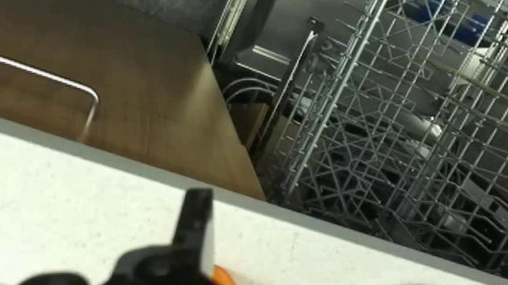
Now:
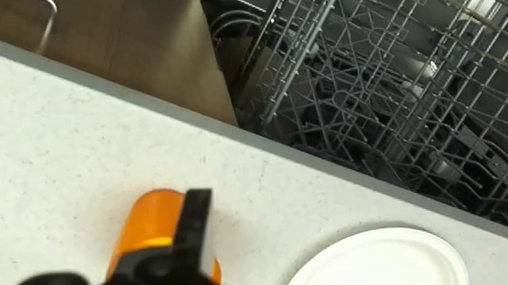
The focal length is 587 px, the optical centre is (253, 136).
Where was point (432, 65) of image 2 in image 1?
[436, 127]
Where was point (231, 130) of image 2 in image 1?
[262, 206]
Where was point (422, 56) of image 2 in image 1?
[427, 118]
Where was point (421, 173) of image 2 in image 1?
[431, 229]
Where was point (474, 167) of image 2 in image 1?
[482, 221]
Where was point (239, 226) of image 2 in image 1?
out of view
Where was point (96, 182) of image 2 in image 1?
hidden
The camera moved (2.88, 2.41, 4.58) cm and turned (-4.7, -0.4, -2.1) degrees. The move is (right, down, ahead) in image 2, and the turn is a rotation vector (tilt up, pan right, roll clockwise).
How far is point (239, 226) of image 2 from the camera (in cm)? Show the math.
In image 1: out of view, so can't triangulate
Depth by eye: about 49.1 cm
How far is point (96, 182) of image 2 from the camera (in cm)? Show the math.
In image 1: hidden, so can't triangulate
Depth by eye: about 45.3 cm
